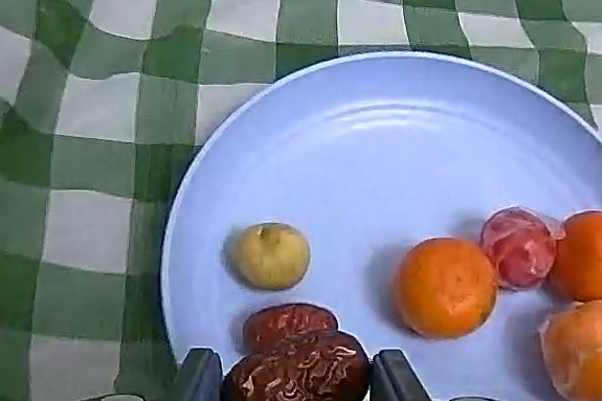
(1) Given a maximum jaw aperture of 0.02 m, is the orange at (442,285) narrow enough to be grasped between the jaws?
Solution: nope
(2) Toward the red date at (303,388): does the light blue plate at (378,153) go closer to the camera or farther from the camera?
Solution: closer
(3) Using the red date as the baseline, is the orange at (442,285) farther from the camera or closer to it?
Solution: farther
(4) The orange at (442,285) stays where it is. Does the red date need to be moved left or right to reach it?
Solution: right
